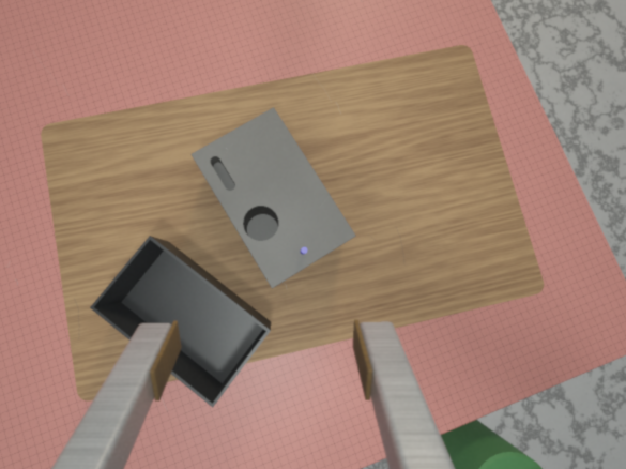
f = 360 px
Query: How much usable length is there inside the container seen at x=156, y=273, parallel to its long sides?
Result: 148 mm.
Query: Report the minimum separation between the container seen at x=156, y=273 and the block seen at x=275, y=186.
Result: 33 mm.
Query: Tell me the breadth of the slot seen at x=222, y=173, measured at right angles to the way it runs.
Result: 11 mm.
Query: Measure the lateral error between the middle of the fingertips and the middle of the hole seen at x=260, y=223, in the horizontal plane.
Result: 75 mm.
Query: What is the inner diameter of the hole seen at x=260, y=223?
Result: 36 mm.
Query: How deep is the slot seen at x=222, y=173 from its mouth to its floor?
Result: 20 mm.
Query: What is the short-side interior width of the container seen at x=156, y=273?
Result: 84 mm.
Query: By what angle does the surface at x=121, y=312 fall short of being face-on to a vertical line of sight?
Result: 90 degrees.
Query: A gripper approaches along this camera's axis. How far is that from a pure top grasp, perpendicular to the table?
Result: 9 degrees.
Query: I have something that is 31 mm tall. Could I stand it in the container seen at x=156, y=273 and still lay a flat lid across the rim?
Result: Yes.
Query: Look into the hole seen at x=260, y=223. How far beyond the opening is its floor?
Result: 53 mm.
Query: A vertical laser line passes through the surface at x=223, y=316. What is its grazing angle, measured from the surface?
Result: 90 degrees.
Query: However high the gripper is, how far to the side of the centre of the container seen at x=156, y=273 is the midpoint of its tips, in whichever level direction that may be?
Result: 91 mm.
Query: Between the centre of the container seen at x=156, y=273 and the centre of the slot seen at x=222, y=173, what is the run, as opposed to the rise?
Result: 150 mm.
